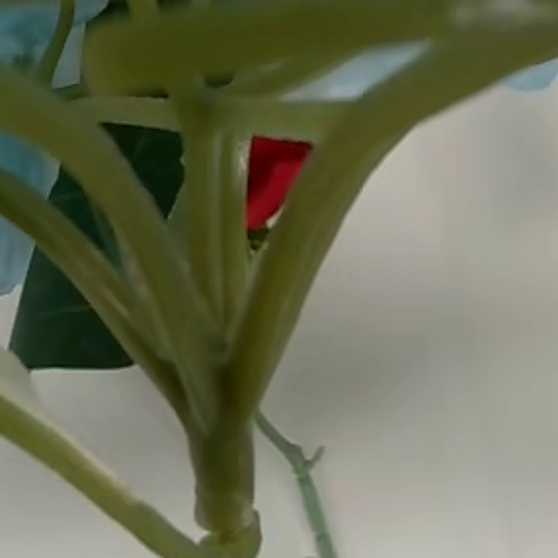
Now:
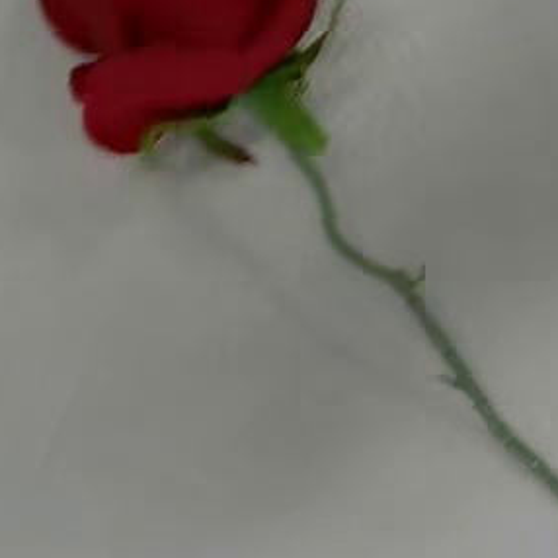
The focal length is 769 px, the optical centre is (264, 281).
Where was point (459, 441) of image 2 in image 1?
out of view
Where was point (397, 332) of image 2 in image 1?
[280, 504]
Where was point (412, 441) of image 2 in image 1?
out of view
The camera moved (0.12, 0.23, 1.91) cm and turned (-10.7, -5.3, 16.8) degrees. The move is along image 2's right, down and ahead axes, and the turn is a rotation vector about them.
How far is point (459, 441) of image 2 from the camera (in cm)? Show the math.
Match in image 1: out of view, so can't triangulate
Depth by eye ≈ 31.4 cm
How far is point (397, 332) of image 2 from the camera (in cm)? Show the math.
Match in image 1: (280, 504)
Lens distortion: small
With the camera's turn undone = (280, 504) rotated by (10.7, 5.3, -16.8) degrees = (391, 334)
Shift in x = 391 - 397 = -6 px, too small to triangulate
Depth by eye ≈ 29.5 cm
